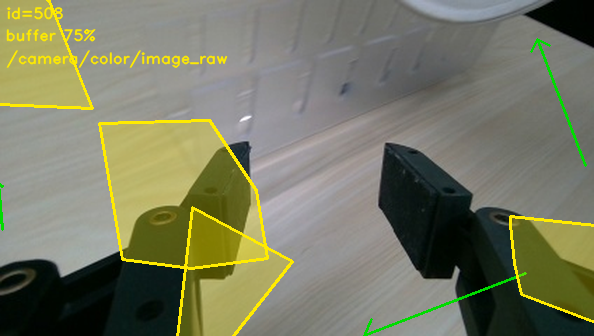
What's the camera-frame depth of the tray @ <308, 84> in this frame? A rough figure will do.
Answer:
18 centimetres or so.
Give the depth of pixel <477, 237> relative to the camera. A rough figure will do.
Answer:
That's 7 centimetres.
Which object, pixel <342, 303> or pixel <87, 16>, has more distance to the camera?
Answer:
Pixel <87, 16> lies farther out.
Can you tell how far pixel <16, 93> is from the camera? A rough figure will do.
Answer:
Maybe 21 centimetres.
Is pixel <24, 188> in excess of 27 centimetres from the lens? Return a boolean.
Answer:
False
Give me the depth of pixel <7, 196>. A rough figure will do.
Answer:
Estimated at 17 centimetres.
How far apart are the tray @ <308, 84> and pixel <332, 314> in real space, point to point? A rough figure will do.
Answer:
Straight line: 13 centimetres.
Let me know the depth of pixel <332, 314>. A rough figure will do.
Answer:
15 centimetres.
